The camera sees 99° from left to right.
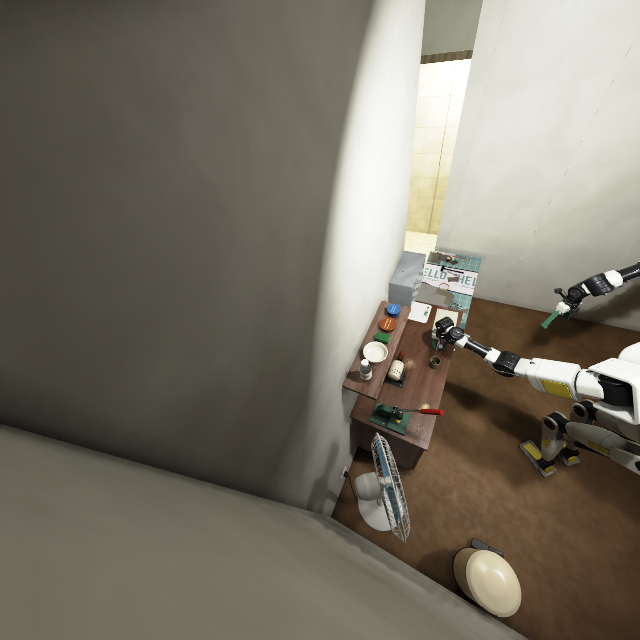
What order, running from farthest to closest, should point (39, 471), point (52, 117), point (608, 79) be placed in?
point (608, 79) → point (52, 117) → point (39, 471)

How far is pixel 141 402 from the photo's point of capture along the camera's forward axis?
0.382 metres

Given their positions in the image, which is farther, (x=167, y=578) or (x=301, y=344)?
(x=301, y=344)

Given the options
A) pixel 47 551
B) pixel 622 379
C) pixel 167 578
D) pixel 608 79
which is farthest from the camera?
pixel 608 79

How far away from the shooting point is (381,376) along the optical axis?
1.275m

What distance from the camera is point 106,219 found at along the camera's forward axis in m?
0.289

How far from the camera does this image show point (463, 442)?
6.936ft

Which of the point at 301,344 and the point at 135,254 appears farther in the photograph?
the point at 301,344

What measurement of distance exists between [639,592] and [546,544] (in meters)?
0.430

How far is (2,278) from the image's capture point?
9.20 inches

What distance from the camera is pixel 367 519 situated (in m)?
1.913

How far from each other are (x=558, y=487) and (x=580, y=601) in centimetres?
57.1

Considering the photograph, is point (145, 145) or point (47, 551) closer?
point (47, 551)

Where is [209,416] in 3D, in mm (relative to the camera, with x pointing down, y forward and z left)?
(183, 517, 210)

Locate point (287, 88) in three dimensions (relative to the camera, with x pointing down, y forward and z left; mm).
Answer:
(-401, 471, 56)

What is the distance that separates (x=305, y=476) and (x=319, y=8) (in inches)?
55.28

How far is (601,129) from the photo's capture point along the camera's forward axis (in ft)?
5.214

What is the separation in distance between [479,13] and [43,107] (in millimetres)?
2216

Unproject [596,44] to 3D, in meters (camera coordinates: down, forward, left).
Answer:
(-1.395, 1.377, -1.400)

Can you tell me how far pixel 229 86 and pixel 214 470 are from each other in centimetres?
67.8

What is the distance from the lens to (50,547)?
14.3 centimetres

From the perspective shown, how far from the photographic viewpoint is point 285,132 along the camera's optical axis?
0.495m

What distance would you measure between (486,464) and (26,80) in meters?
2.626
